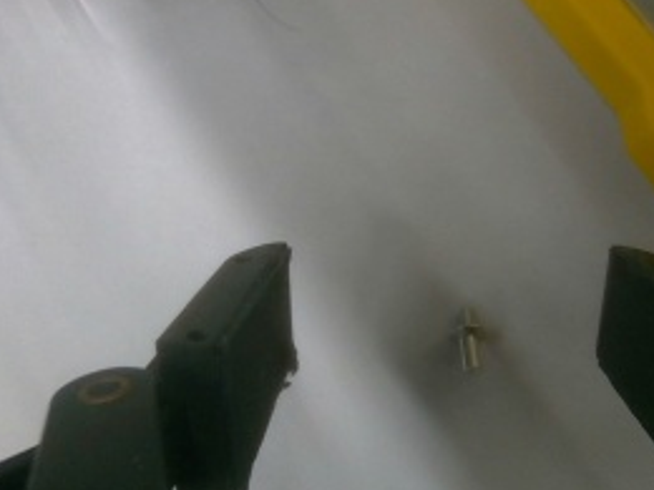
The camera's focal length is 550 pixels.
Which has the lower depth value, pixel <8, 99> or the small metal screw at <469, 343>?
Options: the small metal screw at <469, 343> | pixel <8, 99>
the small metal screw at <469, 343>
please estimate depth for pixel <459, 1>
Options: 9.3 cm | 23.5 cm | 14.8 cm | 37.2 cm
14.8 cm
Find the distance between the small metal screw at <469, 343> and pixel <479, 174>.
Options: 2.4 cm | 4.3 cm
4.3 cm
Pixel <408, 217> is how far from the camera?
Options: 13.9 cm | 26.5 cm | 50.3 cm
13.9 cm
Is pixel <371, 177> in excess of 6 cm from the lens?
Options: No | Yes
Yes
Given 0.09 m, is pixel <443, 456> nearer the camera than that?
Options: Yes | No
No
